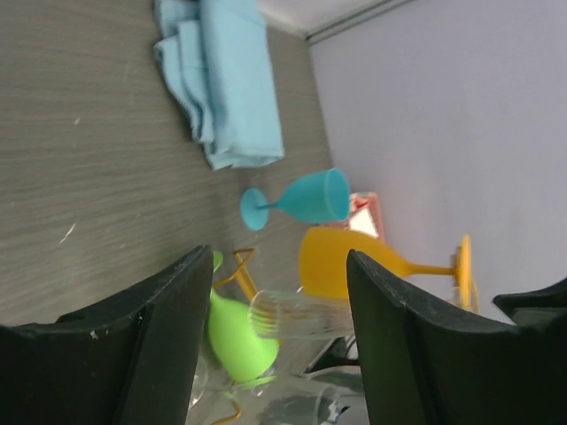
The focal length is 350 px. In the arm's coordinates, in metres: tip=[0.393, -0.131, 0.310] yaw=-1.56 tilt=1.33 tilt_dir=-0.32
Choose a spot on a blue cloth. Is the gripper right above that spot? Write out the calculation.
Blue cloth: at (211, 53)
Going straight down, the gripper lands at: (23, 281)
Gap right in the image ≈ 0.156 m
Gap up in the image ≈ 0.338 m
Image right, in the arm's axes = (cos(yaw), sin(yaw)) = (cos(-1.56), sin(-1.56)) = (0.011, -1.000)
Image up, in the arm's axes = (-sin(yaw), cos(yaw)) = (1.000, 0.011)
Move = gap right × image right + gap up × image up = 0.156 × (0.011, -1.000) + 0.338 × (1.000, 0.011) = (0.340, -0.152) m
New position = tip + move = (0.393, -0.131) + (0.340, -0.152) = (0.733, -0.283) m
Length of the move = √(0.340² + (-0.152)²) = 0.372 m
Lined up (within 0.02 m)? 0.372 ≥ 0.02, so no
